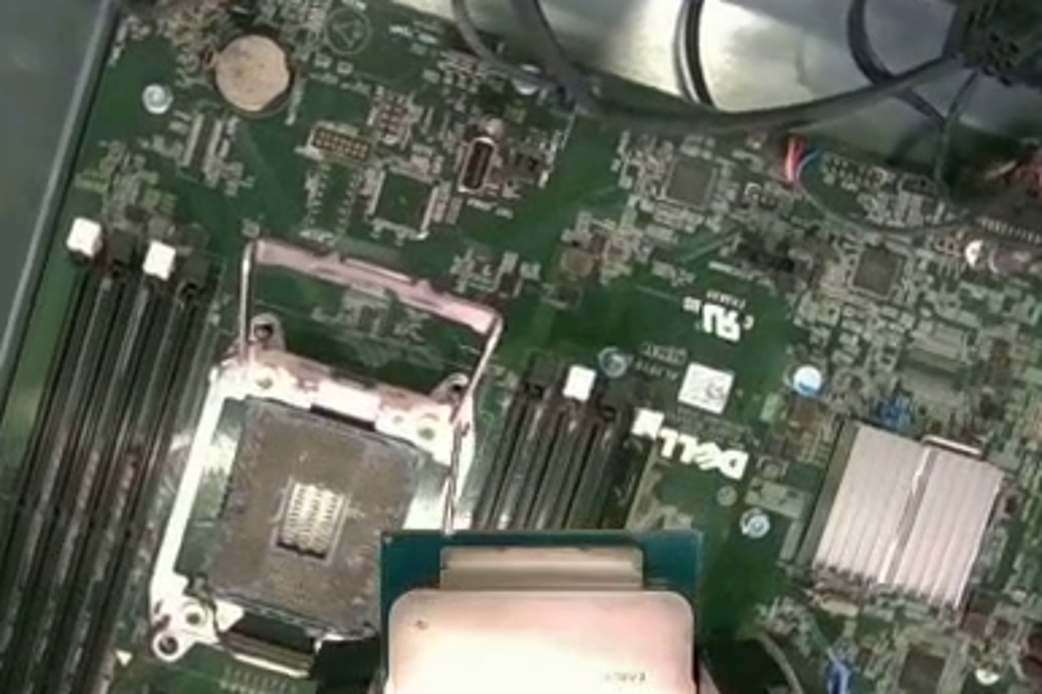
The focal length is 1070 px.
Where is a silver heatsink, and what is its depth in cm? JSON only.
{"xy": [911, 509], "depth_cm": 30.0}
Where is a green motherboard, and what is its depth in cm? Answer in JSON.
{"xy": [714, 341], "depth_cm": 30.4}
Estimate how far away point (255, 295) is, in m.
0.300
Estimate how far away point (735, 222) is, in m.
0.303
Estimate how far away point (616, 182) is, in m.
0.301
